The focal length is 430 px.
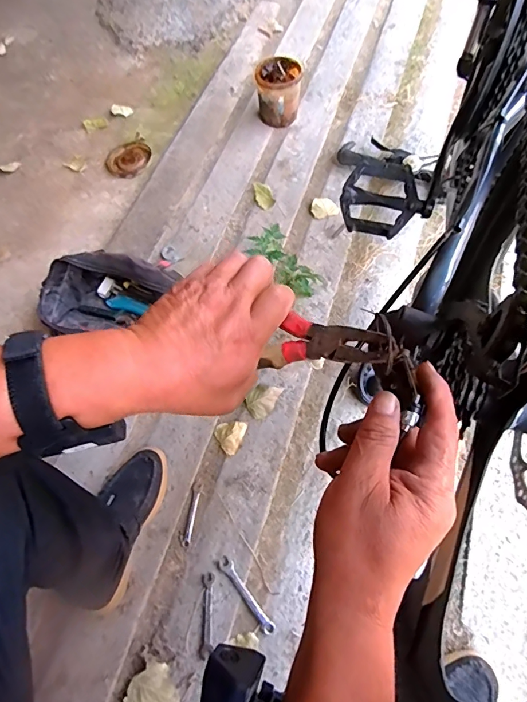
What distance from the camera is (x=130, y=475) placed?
768 mm

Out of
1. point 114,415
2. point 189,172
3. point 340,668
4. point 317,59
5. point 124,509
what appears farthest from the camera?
point 317,59

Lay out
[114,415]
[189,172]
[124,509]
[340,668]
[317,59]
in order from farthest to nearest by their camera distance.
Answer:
1. [317,59]
2. [189,172]
3. [124,509]
4. [114,415]
5. [340,668]

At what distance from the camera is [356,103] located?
1247mm

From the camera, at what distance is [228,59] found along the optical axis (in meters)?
1.357

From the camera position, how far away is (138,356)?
293mm

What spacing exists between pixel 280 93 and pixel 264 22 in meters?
0.500

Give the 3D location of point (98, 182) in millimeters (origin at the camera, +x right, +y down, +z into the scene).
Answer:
(-455, -466, 1194)

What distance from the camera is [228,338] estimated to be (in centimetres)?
30.5

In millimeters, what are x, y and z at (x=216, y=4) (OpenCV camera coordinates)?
(-159, -1164, 1453)

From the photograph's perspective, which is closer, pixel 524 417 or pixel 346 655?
pixel 346 655

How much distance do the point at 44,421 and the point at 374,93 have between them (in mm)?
1353

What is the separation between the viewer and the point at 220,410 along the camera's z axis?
327mm

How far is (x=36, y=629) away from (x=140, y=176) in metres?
1.052

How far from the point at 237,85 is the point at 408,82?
1.673 ft

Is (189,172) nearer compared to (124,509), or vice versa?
(124,509)

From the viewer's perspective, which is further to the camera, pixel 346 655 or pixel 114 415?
pixel 114 415

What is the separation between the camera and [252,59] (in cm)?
135.4

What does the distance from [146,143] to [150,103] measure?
0.169 m

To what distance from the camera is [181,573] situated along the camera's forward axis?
736 millimetres

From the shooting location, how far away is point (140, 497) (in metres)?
0.743

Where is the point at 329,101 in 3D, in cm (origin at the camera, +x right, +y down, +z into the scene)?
(19.2, -72.6, 125.5)

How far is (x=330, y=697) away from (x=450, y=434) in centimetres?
15.1
